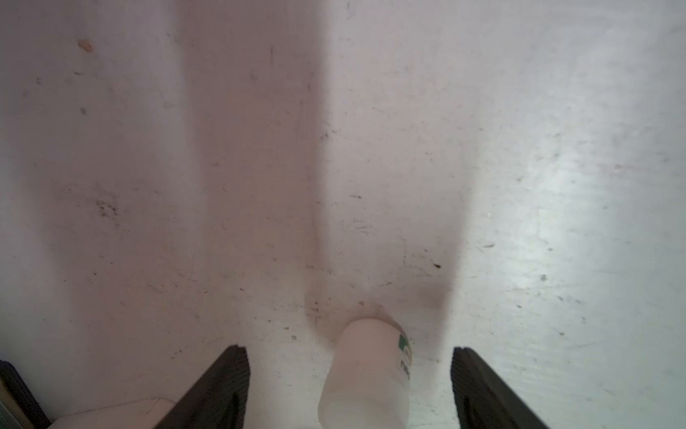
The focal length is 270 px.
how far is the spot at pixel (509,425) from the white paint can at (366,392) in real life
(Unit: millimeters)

44 mm

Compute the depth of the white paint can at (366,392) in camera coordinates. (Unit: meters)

0.091 m

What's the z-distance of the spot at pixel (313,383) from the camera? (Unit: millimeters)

150 mm

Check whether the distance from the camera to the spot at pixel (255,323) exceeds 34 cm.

No

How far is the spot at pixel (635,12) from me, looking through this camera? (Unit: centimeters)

6.1 cm

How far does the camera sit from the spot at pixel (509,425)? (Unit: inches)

2.4 in

